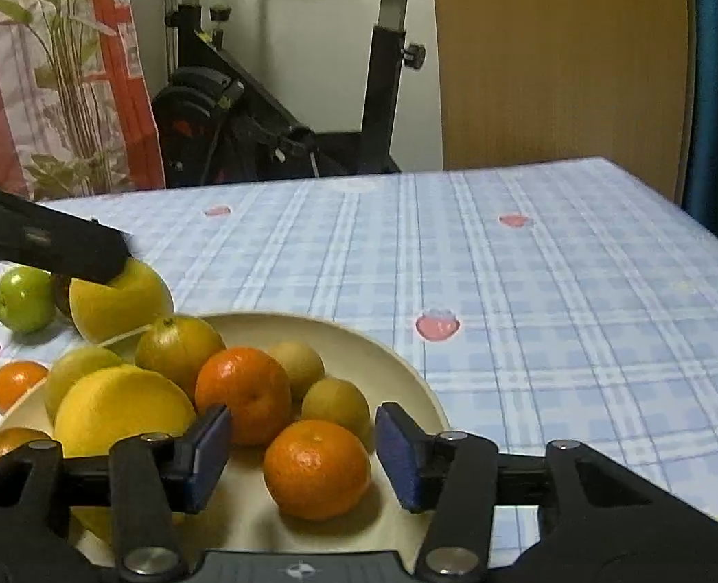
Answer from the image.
Seen from the camera, the surface at [198, 338] lies at a depth of 8.1 in.
The surface at [106, 71] and the surface at [570, 514] sit about 49.3 in from each other.
From the camera's viewpoint, the closer of the surface at [570, 514] and the surface at [260, 123] is the surface at [570, 514].
Measured from the camera, the farther of the surface at [106, 71] and the surface at [97, 411] is the surface at [106, 71].
distance from the surface at [97, 411] to the surface at [445, 65] is roughly 21.6 in
The surface at [449, 53] lies at roughly 21.7 in from the camera.
The surface at [445, 65] has a depth from the camera of 22.0 in.
A string stretched from the surface at [198, 338] to the surface at [449, 53] would measure 19.2 in.
